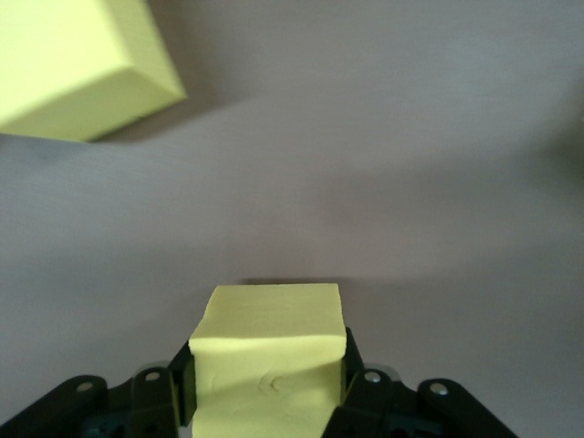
How far is the spot at pixel (384, 286) from where the picture was taken (centimeters)? Round it. Write numbers in words.
Answer:
Twenty centimetres
I want to know how far the spot at pixel (484, 372) is from the camera. I need it in centimeters. Round it. Write numbers in words.
Answer:
Twenty centimetres
Estimate depth: the spot at pixel (452, 53). I need it in centimeters. Round it. Write numbers in words.
Answer:
Eighteen centimetres
Tell me the distance from the camera to the spot at pixel (123, 343). I need it in centimeters. Round it. Write numbers in words.
Answer:
Twenty-one centimetres
From the camera, how far is the spot at pixel (208, 138) (centimeters)? Round it. Write numbers in words.
Answer:
Nineteen centimetres
Please tell me the depth of the spot at pixel (513, 57) as seen from the camera. I need it in centimeters. Round it. Write numbers in words.
Answer:
Eighteen centimetres
